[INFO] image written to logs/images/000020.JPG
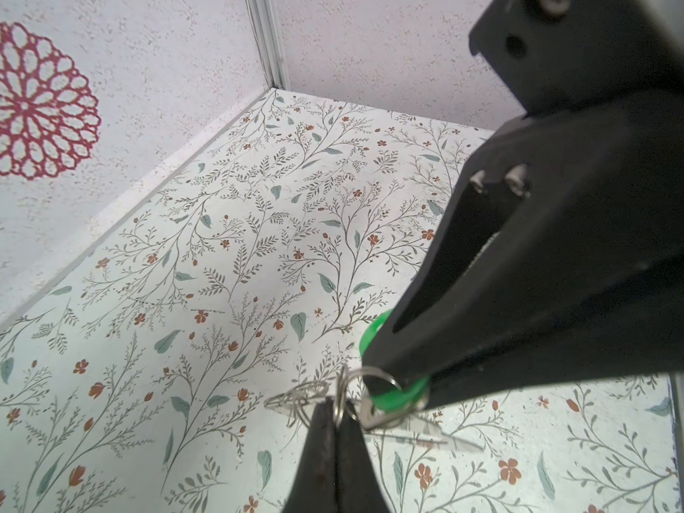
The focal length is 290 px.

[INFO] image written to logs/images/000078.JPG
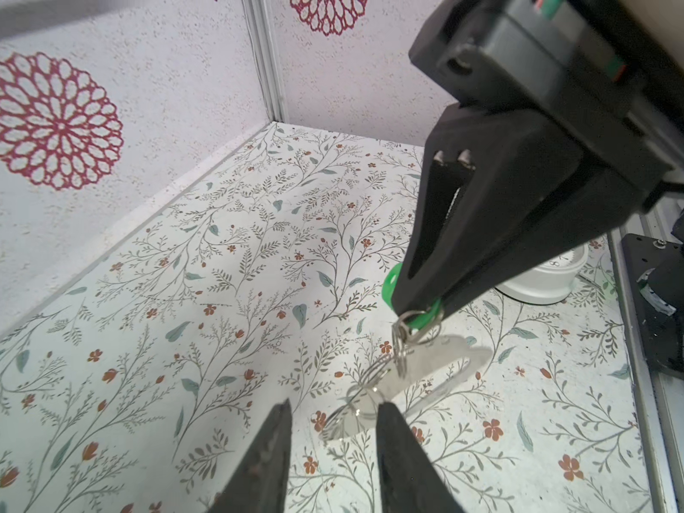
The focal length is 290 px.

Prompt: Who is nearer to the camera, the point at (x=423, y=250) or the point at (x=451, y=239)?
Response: point at (x=451, y=239)

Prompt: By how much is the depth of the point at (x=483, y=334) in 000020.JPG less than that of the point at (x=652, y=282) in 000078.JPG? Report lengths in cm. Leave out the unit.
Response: 29.1

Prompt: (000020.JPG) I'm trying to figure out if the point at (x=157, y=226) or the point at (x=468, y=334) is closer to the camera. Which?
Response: point at (x=468, y=334)

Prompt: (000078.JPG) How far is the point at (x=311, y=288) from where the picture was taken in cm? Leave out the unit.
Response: 40.0

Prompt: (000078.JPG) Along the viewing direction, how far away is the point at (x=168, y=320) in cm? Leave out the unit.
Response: 37.7

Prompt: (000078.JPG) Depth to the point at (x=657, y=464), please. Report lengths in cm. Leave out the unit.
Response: 26.2

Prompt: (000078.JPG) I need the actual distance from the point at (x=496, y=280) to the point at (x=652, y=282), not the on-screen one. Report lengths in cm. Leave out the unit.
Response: 40.0

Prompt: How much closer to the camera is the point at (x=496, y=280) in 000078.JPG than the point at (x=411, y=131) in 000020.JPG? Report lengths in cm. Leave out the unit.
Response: 42.8

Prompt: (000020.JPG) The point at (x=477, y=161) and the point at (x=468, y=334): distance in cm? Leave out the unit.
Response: 5.4

